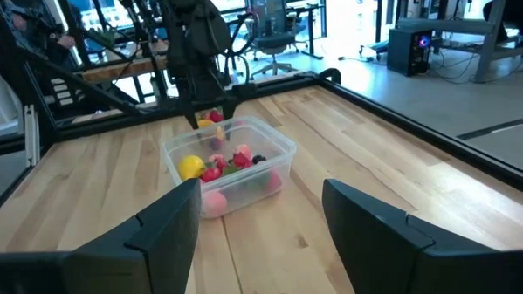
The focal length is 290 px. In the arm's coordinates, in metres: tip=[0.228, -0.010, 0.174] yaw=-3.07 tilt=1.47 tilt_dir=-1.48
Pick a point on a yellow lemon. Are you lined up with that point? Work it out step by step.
Yellow lemon: pixel (192, 165)
Where the gripper would land if it went straight down: below the picture
Offset right in the picture ≈ -0.108 m
Offset up in the picture ≈ 0.279 m
Picture right, in the arm's axes = (cos(yaw), sin(yaw)) = (cos(-3.07), sin(-3.07)) = (-0.997, -0.072)
Picture up, in the arm's axes = (-sin(yaw), cos(yaw)) = (0.072, -0.997)
Move = offset right * picture right + offset up * picture up = -0.108 * (-0.997, -0.072) + 0.279 * (0.072, -0.997) = (0.128, -0.270) m
Target = tip + move = (0.228, -0.010) + (0.128, -0.270) = (0.356, -0.280) m
Length of the move = sqrt(0.128^2 + (-0.270)^2) = 0.299 m
Lined up (within 0.02 m)? 0.299 >= 0.02, so no
